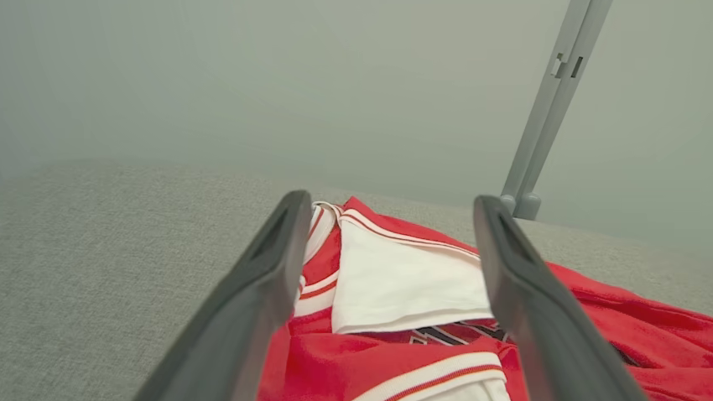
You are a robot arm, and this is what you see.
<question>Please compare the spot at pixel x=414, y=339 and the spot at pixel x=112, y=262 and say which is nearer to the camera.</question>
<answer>spot at pixel x=414, y=339</answer>
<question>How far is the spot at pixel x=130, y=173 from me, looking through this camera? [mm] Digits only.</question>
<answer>391</answer>
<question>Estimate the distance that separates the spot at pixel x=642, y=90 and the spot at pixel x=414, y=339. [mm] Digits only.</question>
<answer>638</answer>
